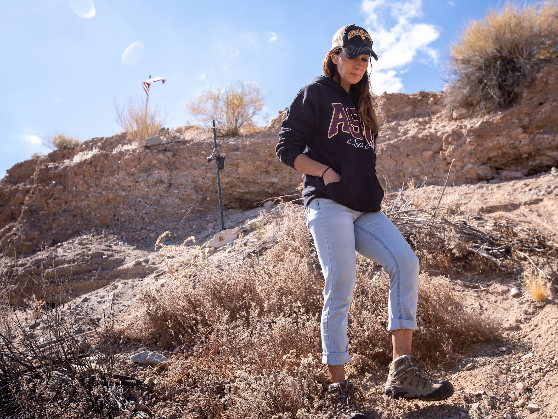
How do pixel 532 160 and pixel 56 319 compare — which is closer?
pixel 56 319

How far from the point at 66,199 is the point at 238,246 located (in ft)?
19.3

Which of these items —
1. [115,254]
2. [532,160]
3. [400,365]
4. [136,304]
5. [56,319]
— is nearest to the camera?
[400,365]

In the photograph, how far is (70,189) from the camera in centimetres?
868

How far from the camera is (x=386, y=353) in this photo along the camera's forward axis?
83.7 inches

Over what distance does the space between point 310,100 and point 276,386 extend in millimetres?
1432

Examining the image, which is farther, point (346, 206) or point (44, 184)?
point (44, 184)

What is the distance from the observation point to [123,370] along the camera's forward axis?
7.56 feet

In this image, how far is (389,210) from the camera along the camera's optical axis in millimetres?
3946

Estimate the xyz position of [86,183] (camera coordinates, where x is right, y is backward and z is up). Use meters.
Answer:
(-4.70, -8.64, 0.64)

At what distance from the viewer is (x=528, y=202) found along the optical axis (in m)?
4.24

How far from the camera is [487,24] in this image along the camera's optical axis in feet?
20.9

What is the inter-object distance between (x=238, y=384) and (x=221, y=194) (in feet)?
20.3

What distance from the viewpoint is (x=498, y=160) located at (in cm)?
584

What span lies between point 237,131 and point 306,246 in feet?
23.2

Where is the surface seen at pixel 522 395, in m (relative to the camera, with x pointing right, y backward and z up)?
(1.21, -1.72, -0.92)

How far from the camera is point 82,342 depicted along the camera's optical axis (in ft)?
7.78

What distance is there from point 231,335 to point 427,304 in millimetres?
1366

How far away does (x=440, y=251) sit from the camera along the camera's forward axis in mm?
3446

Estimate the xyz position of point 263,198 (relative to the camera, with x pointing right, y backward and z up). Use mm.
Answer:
(-369, -8203, 249)

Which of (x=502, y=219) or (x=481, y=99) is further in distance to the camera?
(x=481, y=99)

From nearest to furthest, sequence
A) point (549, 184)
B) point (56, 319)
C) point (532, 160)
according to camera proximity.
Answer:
point (56, 319), point (549, 184), point (532, 160)

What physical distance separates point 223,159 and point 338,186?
569cm
